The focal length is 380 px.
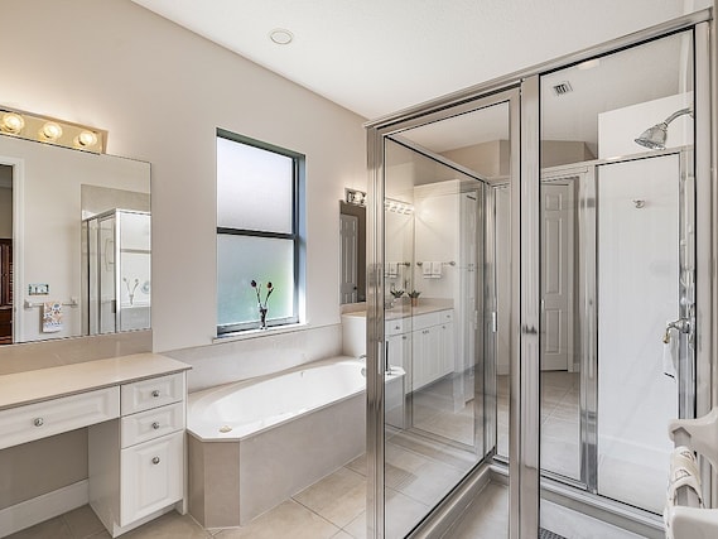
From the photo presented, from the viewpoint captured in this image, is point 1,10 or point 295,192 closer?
point 1,10

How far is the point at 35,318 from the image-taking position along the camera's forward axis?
1999mm

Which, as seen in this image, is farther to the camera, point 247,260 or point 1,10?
point 247,260

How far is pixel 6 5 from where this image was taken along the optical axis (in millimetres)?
1927

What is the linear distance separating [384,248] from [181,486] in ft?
5.57

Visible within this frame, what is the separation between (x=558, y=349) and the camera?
1529 millimetres

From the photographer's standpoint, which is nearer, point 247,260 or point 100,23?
point 100,23

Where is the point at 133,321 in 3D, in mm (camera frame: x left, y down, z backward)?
(1428, 326, -2361)

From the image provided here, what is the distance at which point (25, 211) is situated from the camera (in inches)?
77.2

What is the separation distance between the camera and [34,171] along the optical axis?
199cm

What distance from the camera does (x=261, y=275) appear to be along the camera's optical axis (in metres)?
3.31

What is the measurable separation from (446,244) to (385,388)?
33.4 inches

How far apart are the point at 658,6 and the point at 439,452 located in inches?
120

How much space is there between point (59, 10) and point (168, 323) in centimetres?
192

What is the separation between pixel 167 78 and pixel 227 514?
2.71 meters

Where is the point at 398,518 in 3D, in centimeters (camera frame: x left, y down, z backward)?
(-19, 120, -183)

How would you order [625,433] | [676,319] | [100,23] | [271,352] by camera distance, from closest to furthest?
[676,319], [625,433], [100,23], [271,352]

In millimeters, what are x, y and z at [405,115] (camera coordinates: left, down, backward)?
(-205, -681, -1670)

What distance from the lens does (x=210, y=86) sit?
2782 mm

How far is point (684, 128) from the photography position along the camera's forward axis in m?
1.20

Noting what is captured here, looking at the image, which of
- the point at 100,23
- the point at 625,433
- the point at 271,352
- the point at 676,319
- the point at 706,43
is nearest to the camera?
the point at 706,43

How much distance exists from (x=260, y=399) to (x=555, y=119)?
2615 mm

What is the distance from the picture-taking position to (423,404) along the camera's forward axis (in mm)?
2039
